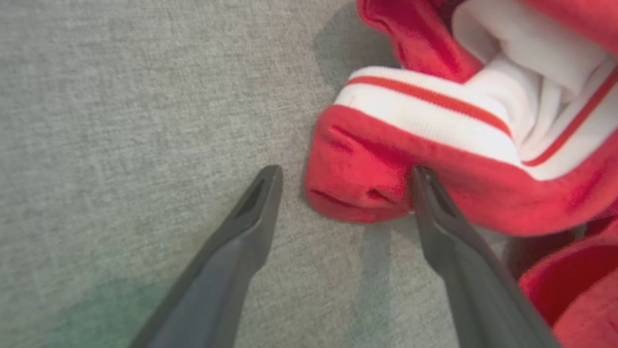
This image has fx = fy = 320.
pixel (139, 110) z-depth (mm): 94
depth reading for pixel (198, 136) (mm): 98
sensor-to-pixel (553, 63) distance (mm): 89
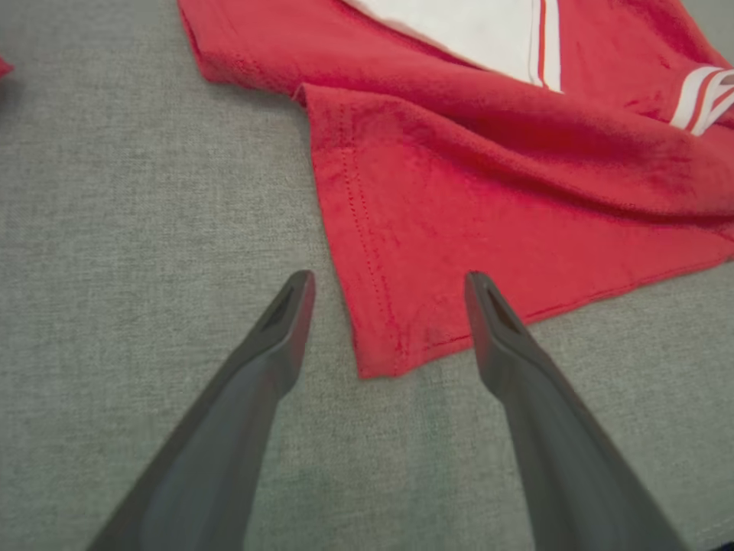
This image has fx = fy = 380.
pixel (462, 524) z-depth (mm): 125
depth reading for pixel (454, 174) (mm): 156
sensor-to-pixel (108, 503) distance (mm): 111
